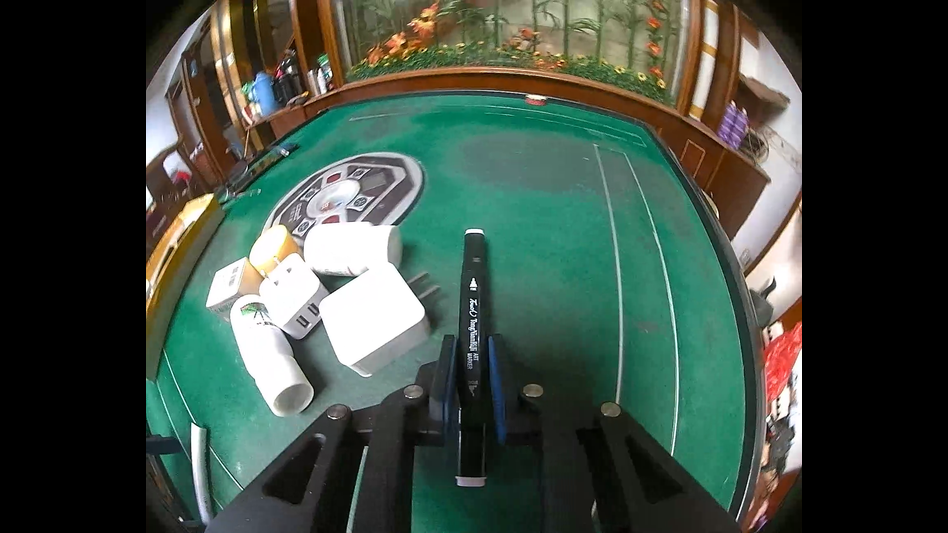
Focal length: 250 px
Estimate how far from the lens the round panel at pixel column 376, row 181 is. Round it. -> ~23 centimetres
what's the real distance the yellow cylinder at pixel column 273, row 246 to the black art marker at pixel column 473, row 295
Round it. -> ~14 centimetres
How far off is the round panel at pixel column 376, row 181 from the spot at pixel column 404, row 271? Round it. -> ~13 centimetres
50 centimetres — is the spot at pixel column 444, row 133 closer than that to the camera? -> Yes
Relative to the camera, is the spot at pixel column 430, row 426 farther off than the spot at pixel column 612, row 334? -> No
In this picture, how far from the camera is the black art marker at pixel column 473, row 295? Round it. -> ~13 centimetres
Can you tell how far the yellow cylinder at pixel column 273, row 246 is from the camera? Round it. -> ~14 centimetres
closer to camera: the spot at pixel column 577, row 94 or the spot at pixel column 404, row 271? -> The spot at pixel column 404, row 271
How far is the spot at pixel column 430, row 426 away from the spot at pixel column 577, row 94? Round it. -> ~121 centimetres
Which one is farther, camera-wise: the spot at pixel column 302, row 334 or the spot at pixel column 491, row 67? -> The spot at pixel column 491, row 67
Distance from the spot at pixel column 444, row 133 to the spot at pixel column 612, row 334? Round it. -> ~30 centimetres
